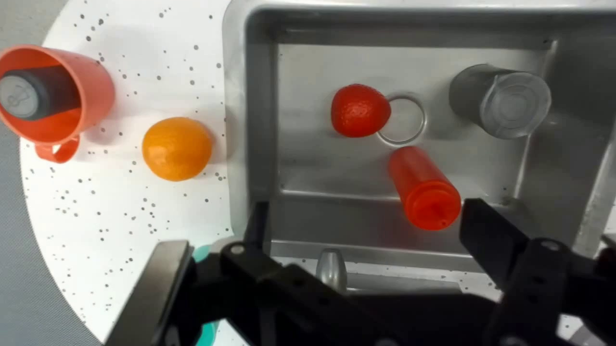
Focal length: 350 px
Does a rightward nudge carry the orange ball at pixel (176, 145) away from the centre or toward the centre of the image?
toward the centre

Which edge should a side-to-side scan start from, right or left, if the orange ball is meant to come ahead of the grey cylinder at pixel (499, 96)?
left

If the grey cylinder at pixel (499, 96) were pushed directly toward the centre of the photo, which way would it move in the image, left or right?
left

